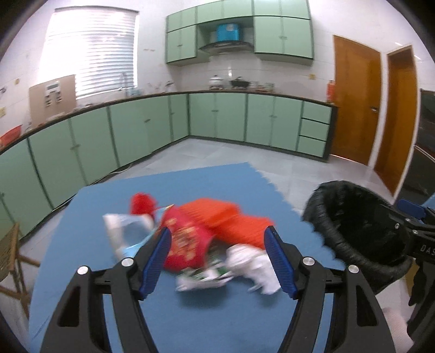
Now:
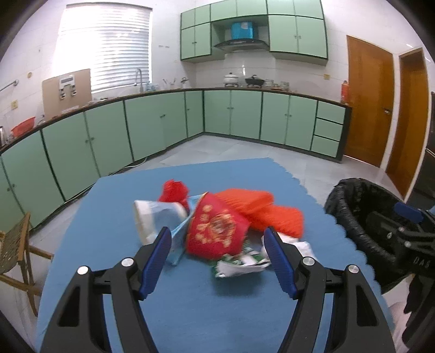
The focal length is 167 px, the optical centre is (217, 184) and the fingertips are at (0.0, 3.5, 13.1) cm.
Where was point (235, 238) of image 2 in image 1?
[198, 251]
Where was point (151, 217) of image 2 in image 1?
[121, 231]
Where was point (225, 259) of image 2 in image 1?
[187, 273]
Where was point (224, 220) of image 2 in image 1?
[188, 233]
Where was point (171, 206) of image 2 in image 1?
[139, 219]
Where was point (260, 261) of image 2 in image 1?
[221, 275]
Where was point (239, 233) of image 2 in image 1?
[202, 246]
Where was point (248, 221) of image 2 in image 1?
[212, 234]
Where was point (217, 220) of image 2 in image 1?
[181, 233]
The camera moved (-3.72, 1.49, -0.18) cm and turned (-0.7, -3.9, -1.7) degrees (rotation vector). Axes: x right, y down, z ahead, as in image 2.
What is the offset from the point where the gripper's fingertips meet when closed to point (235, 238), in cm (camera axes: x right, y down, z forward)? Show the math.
Match in image 1: (198, 251)
Lens distortion: too large to triangulate
Depth ≈ 20.4 cm
Right of the camera ≈ 2.2 cm
Down from the camera ≈ 6.9 cm
From the fingertips = (right, down, depth) - fingertips = (2.2, 6.9, 20.4) - (0.0, 3.5, 13.1) = (2.2, 3.4, 7.3) cm
Between the fingers? no
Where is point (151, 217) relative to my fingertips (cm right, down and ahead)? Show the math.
Match in image 1: (121, 231)
Lens distortion: too large to triangulate
Depth ≈ 22.3 cm
Right of the camera ≈ -9.5 cm
Down from the camera ≈ 4.8 cm
From the fingertips = (right, down, depth) - fingertips = (-9.5, 4.8, 22.3) - (0.0, 3.5, 13.1) = (-9.5, 1.3, 9.2) cm
Between the fingers? no
